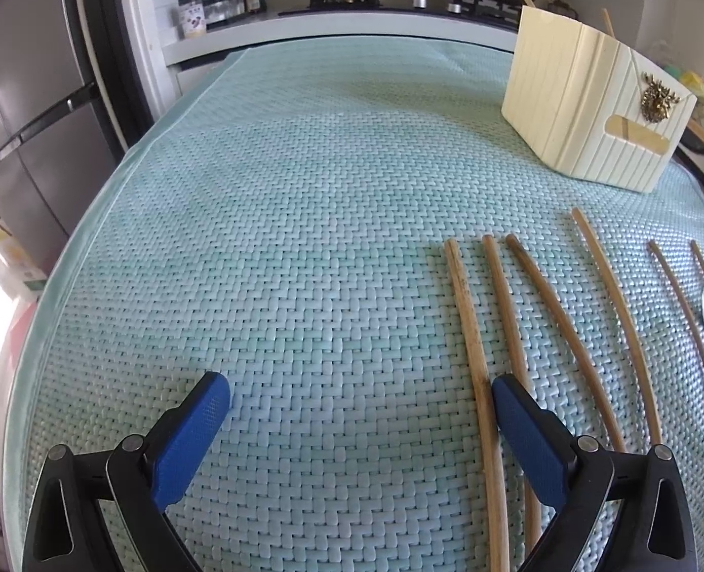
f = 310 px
> How far is the point at 301,249 located from the point at 286,376? In centimetres, please. Round it.
Roughly 7 centimeters in a straight line.
> Is distance camera to the point at 404,349 smaller than 29 centimeters? True or false?
True.
> Compute the norm of the vector from the point at 311,314 to the point at 549,167. In centimetres, please. Round it.
22 centimeters or so.
> Of the two, the point at 549,167 and the point at 448,77, which is closest to the camera?
The point at 549,167 is nearer.
